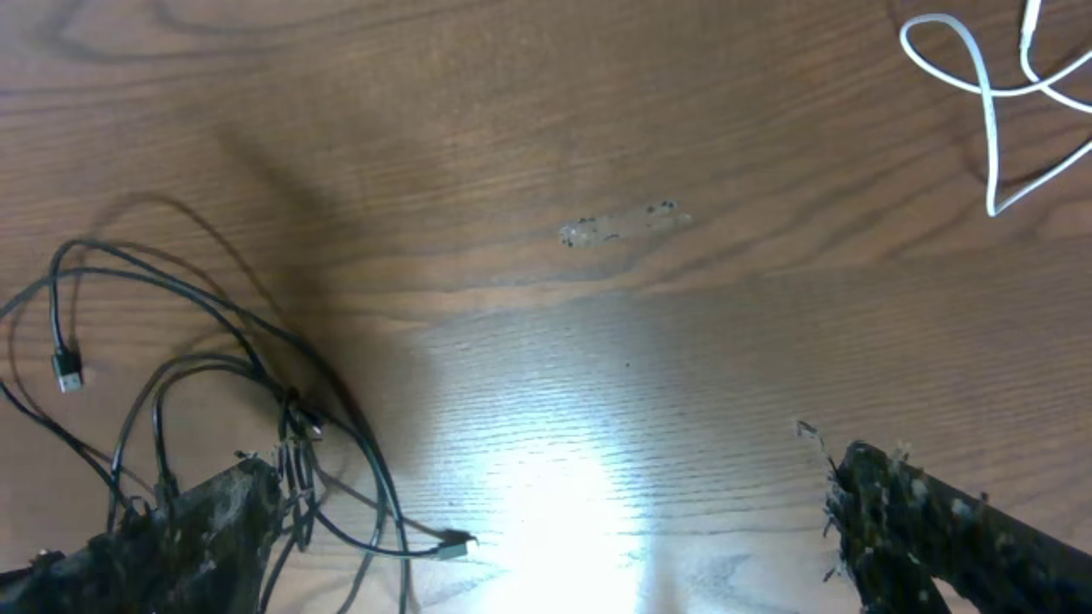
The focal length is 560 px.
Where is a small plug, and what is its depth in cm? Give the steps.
Location: (65, 359)
Opposite edges: (66, 348), (69, 390)
Span in pixels = sqrt((69 - 66)**2 + (390 - 348)**2) = 42 px
True span ~ 3.5 cm
Distance = focal length * true span / span in pixels = 560 * 3.5 / 42 = 46.7 cm
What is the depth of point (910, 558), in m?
0.069
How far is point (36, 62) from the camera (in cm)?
40.3
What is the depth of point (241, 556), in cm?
8.6
